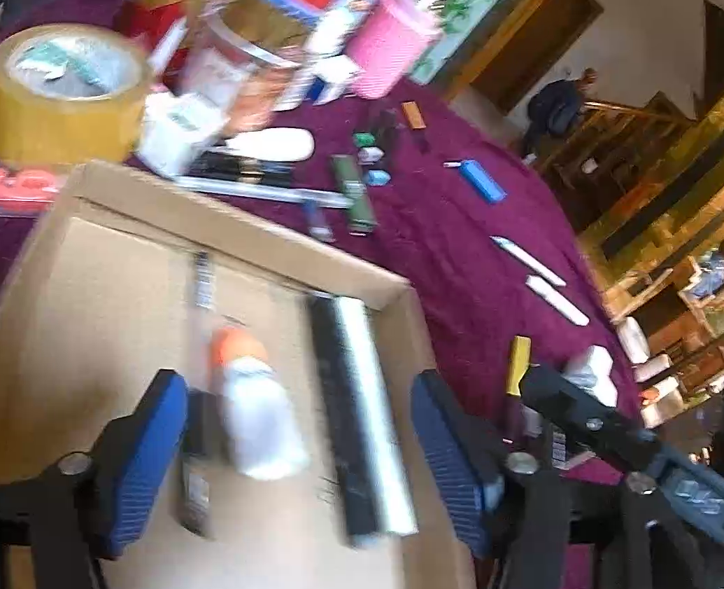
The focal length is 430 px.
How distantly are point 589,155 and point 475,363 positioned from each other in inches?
148.14

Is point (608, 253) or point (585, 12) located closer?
point (608, 253)

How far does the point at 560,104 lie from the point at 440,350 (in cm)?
323.1

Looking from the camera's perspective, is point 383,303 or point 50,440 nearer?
point 50,440

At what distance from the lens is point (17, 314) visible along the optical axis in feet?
0.414

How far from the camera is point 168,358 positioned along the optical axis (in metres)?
0.183

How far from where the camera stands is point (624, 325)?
7.745ft

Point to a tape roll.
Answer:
[68, 96]

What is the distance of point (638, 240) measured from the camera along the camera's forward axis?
2025 millimetres

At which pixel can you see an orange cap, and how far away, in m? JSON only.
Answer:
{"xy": [238, 346], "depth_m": 0.195}

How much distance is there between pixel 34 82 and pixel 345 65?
0.350 m

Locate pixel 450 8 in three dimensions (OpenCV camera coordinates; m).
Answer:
(0.325, -0.922, 1.169)

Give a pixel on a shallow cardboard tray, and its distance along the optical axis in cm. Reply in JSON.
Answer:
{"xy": [134, 212], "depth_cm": 19.4}

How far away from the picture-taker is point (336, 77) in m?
0.419

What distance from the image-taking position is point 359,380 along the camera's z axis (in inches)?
9.36

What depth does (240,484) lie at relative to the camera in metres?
0.171

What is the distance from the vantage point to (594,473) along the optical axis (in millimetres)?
379

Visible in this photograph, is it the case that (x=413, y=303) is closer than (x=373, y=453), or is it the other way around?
(x=373, y=453)

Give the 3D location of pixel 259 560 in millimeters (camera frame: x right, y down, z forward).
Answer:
(-39, 115, 156)

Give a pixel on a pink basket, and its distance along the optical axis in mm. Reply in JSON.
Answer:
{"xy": [389, 47], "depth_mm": 455}

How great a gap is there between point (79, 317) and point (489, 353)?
1.027 ft
